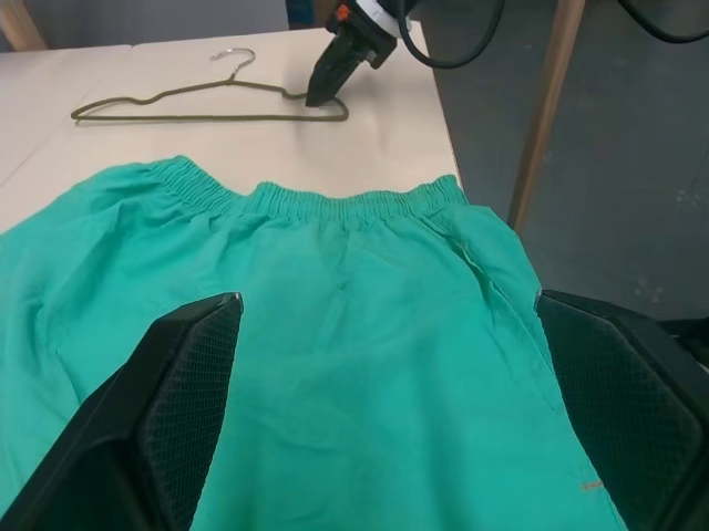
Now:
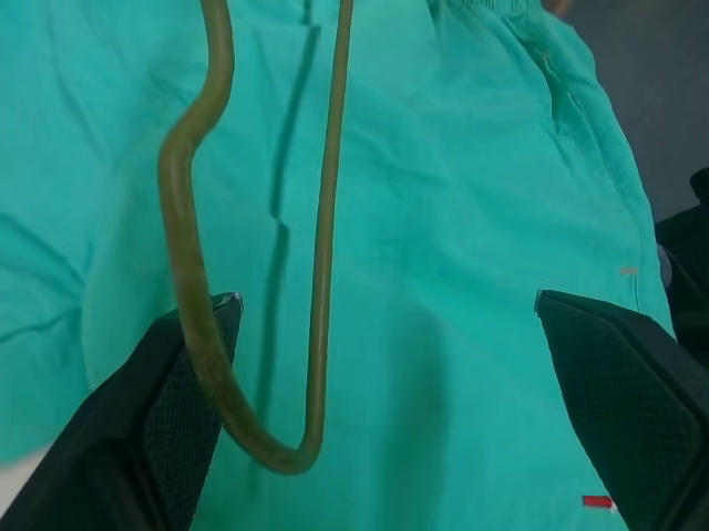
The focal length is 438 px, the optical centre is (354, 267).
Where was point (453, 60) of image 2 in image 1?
[369, 286]
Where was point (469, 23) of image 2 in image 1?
[385, 239]
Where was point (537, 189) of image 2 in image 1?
[465, 407]
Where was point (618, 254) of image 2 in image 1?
[569, 466]
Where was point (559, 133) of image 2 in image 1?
[496, 323]
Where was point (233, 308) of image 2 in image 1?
on the gripper
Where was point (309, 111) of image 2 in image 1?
hidden
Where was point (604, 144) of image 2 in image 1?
[536, 331]
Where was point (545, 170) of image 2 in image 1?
[475, 379]
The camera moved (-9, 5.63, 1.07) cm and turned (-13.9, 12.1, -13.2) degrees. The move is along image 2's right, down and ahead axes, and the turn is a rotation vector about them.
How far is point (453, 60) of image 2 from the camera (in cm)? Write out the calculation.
Match in image 1: (369, 286)
Lens distortion: small
With the camera's turn undone = (369, 286) rotated by (13.9, -12.1, 13.2) degrees = (283, 171)
Disparity in x = 283 − 453 = -170 px
Pixels from centre = 283 − 354 = -71 px
Depth = (focal length × move right − pixels from centre × move ahead) ÷ disparity = (438 × (-9) − (-71) × 1.07) ÷ (-170) = (-3942 − (-75.97)) ÷ (-170) = -3866.03 ÷ (-170) = 22.7 cm
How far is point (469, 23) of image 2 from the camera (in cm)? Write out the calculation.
Match in image 1: (385, 239)
Lens distortion: small
With the camera's turn undone = (385, 239) rotated by (13.9, -12.1, 13.2) degrees = (310, 126)
Disparity in x = 310 − 469 = -159 px
Pixels from centre = 310 − 354 = -44 px
Depth = (focal length × move right − pixels from centre × move ahead) ÷ disparity = (438 × (-9) − (-44) × 1.07) ÷ (-159) = (-3942 − (-47.08)) ÷ (-159) = -3894.92 ÷ (-159) = 24.5 cm
